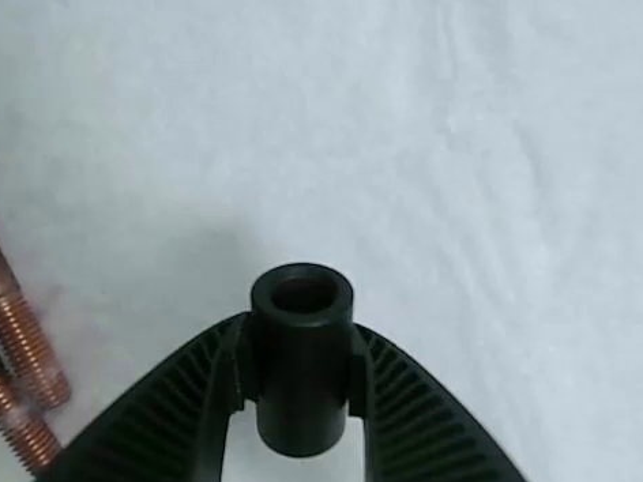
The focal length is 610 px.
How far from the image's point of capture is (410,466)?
8.7 centimetres

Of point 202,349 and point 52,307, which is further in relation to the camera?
point 52,307

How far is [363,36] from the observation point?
0.14m

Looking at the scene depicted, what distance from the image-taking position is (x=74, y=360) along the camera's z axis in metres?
0.15

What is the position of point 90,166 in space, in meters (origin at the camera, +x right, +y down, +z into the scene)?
(-0.057, -0.018, 0.151)

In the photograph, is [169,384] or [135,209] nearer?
[169,384]

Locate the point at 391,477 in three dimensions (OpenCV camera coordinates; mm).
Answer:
(10, 33, 84)

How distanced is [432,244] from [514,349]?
1.24 inches

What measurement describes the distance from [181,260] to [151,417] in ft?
0.19

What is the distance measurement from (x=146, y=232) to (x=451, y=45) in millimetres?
85

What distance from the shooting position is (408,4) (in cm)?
14.3

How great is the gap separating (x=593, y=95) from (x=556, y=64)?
11 mm

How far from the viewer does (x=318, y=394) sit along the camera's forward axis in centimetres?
12.3

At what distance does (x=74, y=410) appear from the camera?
0.508ft

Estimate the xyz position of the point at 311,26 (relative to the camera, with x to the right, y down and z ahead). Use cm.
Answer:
(-0.2, -5.0, 14.5)

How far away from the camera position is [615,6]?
0.14 m

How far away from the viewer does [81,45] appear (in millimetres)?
150

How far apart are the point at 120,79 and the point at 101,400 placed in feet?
0.26

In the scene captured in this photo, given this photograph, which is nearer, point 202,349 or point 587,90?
point 202,349

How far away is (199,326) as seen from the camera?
151mm
